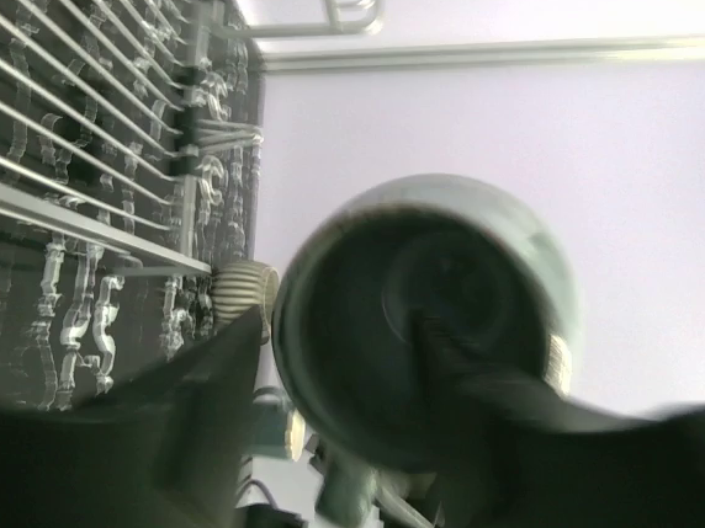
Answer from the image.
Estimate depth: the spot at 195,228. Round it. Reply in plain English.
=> Depth: 61 cm.
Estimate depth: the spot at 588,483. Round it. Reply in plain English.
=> Depth: 5 cm.
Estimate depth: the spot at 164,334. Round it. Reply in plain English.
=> Depth: 53 cm.
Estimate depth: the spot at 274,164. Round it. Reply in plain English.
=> Depth: 91 cm.
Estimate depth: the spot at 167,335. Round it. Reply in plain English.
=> Depth: 53 cm.
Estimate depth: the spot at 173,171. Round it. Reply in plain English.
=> Depth: 45 cm.
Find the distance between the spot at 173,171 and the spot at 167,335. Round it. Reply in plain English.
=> They're about 19 cm apart.
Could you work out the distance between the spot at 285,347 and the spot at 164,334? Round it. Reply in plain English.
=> Just about 43 cm.
